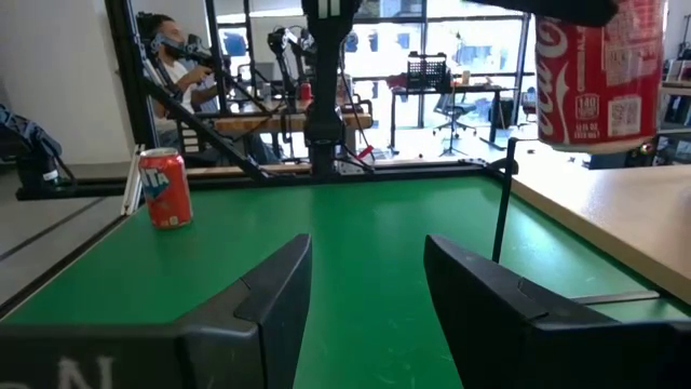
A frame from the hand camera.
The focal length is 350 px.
The distance between the camera and the sixth red can seen at (163,188) comes out to 0.55 meters.
The distance from the camera to the surface at (441,89) exceeds that to the surface at (262,168) by 2.73 meters.
The front-to-back separation from the surface at (73,190) back to the surface at (81,92) is 2.66 meters.
